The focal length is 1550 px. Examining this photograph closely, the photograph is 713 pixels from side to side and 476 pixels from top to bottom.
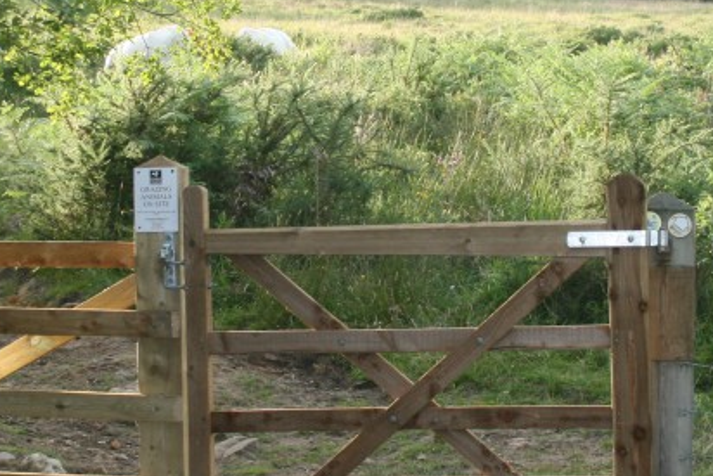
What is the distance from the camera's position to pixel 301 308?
19.9 ft

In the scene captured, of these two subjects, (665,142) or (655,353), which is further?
(665,142)

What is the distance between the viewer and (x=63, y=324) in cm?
616

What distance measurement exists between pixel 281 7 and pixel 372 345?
91.0 ft

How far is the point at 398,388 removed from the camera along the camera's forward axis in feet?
20.4

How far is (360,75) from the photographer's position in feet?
55.3

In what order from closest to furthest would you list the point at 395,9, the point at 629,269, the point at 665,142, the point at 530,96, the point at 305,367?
1. the point at 629,269
2. the point at 305,367
3. the point at 665,142
4. the point at 530,96
5. the point at 395,9

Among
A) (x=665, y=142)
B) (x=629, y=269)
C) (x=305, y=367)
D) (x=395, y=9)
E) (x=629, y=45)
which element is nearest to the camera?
(x=629, y=269)

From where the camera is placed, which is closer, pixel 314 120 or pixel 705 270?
pixel 705 270

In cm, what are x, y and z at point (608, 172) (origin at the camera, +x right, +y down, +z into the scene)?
(203, -53, 1245)

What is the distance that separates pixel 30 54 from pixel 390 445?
3.16 meters

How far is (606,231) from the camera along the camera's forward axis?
5.88 meters

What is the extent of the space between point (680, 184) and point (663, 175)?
0.53 ft

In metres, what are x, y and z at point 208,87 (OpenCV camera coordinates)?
(-1.28, -1.31, 13.43)

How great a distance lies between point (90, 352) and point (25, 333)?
4.73 meters

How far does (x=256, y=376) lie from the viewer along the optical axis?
10394mm

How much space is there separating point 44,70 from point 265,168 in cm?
524

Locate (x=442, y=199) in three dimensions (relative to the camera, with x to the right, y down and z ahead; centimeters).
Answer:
(71, -32, 1286)

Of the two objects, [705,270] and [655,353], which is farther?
[705,270]

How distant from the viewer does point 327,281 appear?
11.4 meters

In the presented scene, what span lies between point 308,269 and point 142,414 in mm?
5600

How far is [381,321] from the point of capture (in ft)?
36.4

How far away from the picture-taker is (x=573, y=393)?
988cm
